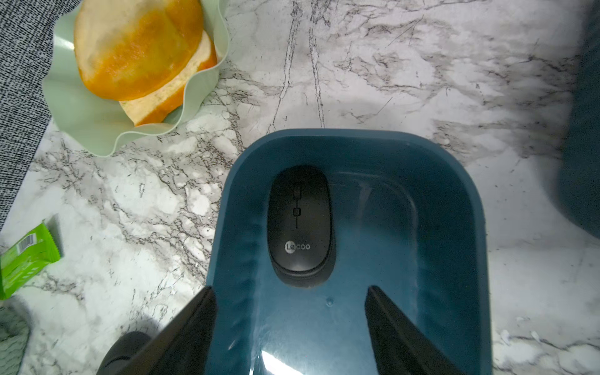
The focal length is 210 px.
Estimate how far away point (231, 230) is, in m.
0.160
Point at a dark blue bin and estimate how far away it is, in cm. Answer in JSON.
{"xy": [409, 225], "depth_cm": 18.2}
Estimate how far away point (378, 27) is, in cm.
23.4
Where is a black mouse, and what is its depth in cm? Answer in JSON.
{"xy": [301, 241], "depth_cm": 16.7}
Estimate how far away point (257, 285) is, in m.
0.198
